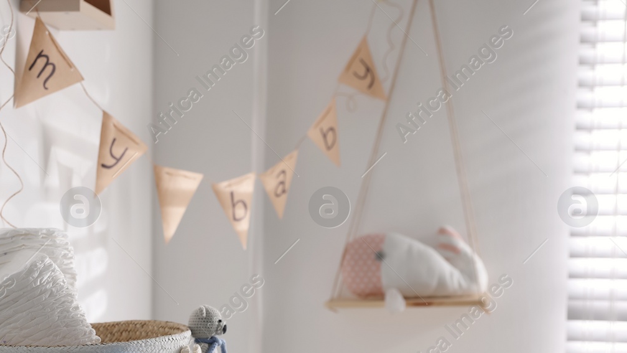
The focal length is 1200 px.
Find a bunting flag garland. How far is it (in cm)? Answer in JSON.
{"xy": [178, 181], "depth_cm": 225.6}
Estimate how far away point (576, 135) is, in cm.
252.1
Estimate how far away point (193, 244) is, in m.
2.550
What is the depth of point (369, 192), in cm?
262.3
